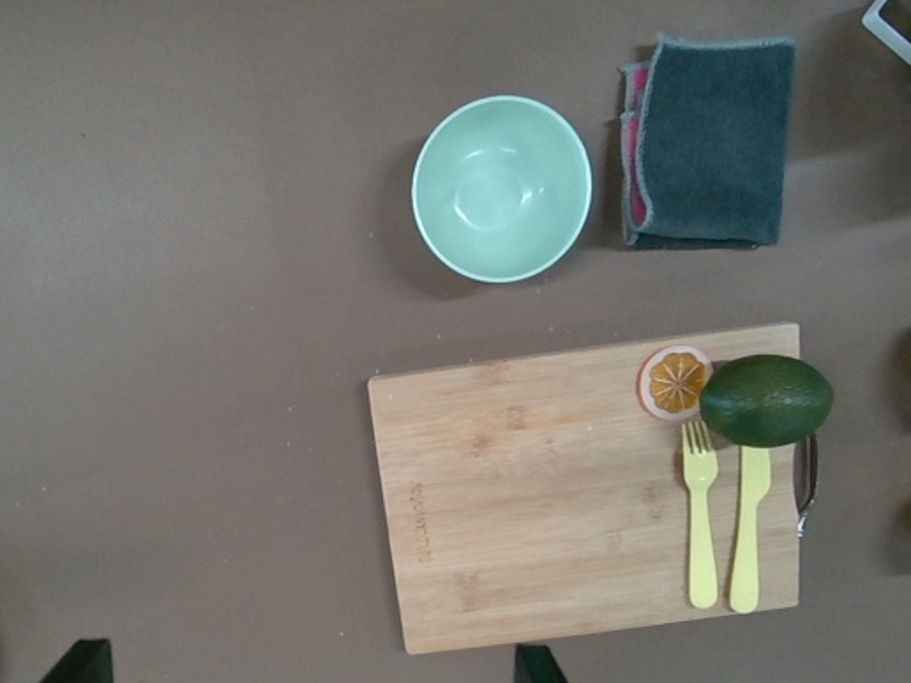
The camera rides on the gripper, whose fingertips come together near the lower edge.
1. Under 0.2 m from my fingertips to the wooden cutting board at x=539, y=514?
no
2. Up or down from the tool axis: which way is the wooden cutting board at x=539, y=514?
down
